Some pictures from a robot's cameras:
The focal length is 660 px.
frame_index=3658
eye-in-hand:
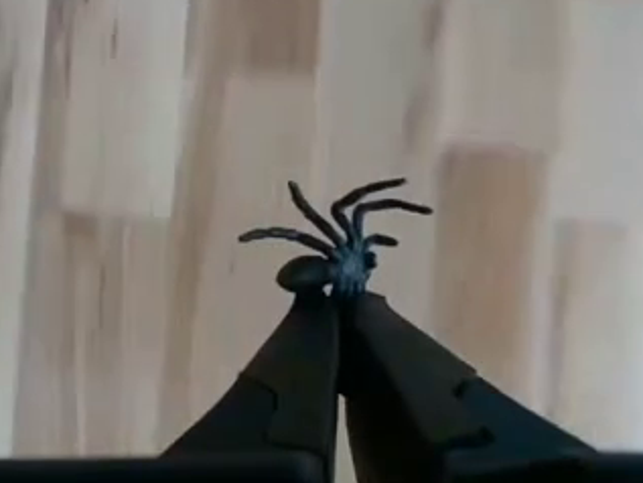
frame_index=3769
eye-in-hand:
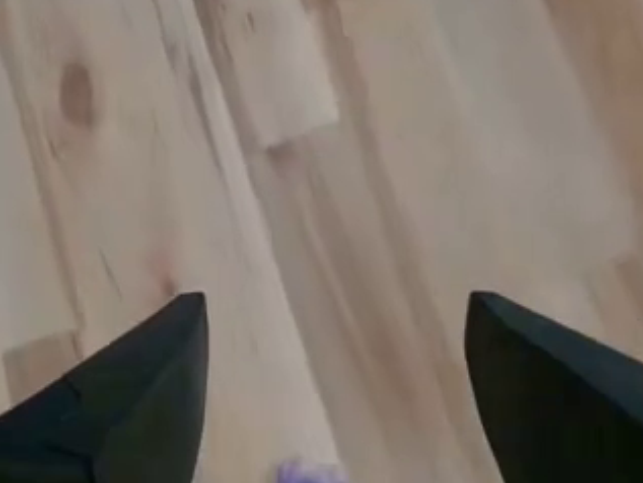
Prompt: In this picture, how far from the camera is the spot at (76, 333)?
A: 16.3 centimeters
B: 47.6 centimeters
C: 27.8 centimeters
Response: C

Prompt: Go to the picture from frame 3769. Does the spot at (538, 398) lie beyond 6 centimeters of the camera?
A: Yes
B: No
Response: A

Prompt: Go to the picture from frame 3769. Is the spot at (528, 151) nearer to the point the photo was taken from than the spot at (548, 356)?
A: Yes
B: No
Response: B

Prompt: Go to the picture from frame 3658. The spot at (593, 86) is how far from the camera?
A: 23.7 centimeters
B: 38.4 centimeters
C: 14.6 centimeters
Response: A

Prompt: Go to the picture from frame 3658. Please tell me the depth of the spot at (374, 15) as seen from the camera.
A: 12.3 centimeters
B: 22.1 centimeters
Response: B

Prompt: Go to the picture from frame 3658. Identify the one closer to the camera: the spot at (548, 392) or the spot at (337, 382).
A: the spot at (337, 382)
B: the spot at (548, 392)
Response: A

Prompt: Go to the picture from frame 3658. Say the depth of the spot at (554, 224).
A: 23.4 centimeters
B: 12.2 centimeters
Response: A

